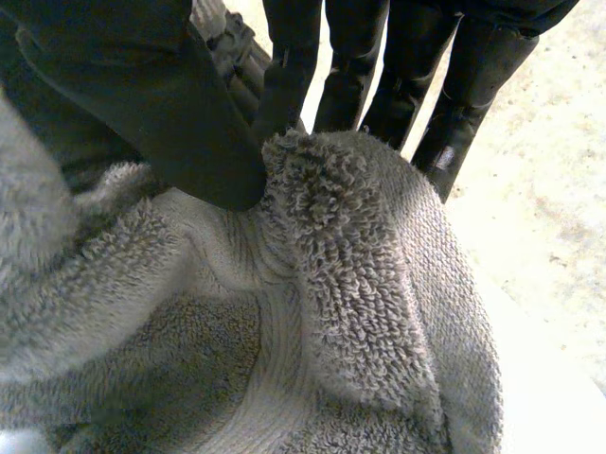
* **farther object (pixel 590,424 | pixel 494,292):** Pixel 494,292.
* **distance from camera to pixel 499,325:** 58.6 cm.
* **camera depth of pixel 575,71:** 58.2 cm.
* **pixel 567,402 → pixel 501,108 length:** 47.6 cm.
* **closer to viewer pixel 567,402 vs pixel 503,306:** Pixel 567,402.
